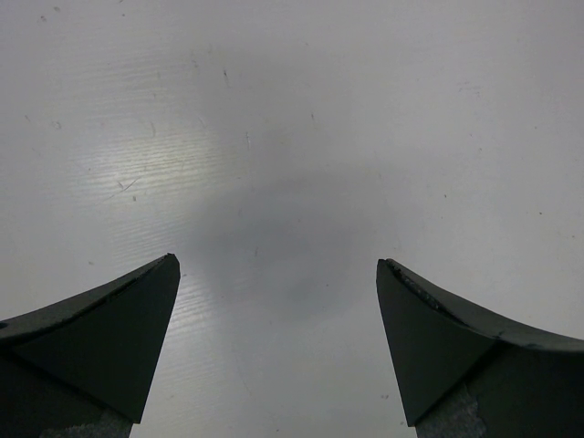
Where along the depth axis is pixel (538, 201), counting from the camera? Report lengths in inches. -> 15.9 inches
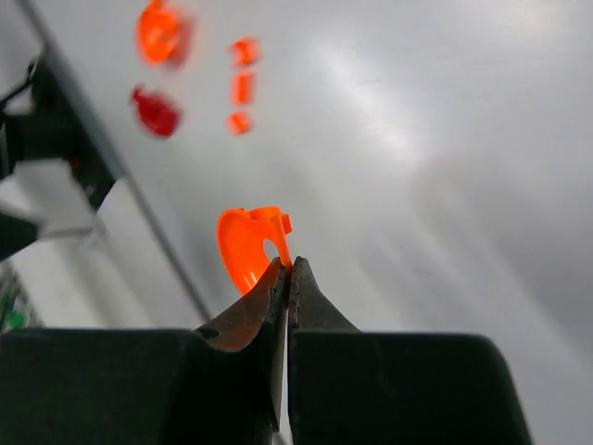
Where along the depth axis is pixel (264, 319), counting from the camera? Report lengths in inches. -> 3.3 inches
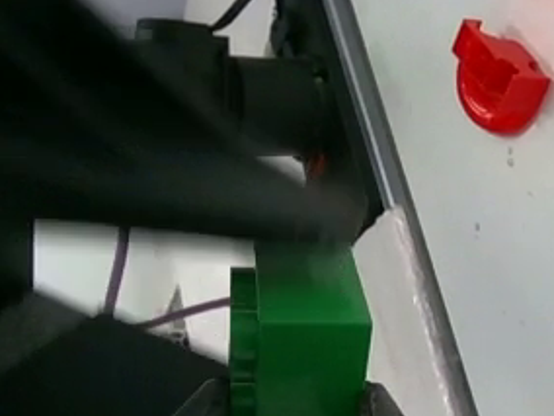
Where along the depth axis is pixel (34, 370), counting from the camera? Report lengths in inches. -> 6.6 inches
